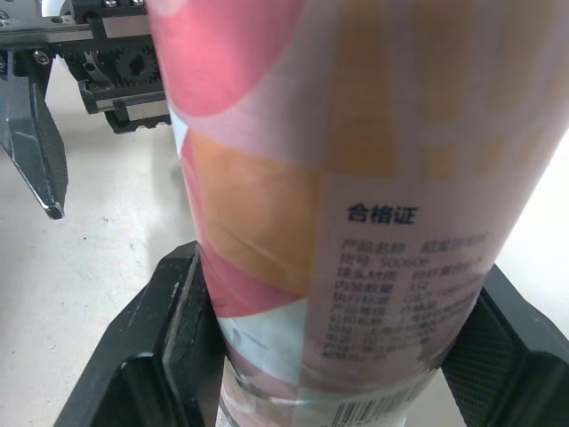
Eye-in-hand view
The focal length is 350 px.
What's the distance from my viewpoint to the spot at (53, 325)?
a. 12.2 centimetres
b. 7.5 centimetres
a.
What is the distance between the spot at (57, 399) and the spot at (92, 16), measured point to point?
a. 6.9 centimetres
b. 13.6 centimetres
c. 9.7 centimetres
b.
Length of the straight line joining the spot at (71, 62) and the spot at (47, 402)?
a. 12.5 centimetres
b. 8.1 centimetres
c. 5.3 centimetres
a.
Does the spot at (71, 62) lie farther from the camera than the spot at (47, 402)?
a. Yes
b. No
a.
Which is farther from the spot the photo was taken from, the spot at (135, 23) or the spot at (440, 140)?
a. the spot at (135, 23)
b. the spot at (440, 140)
a.
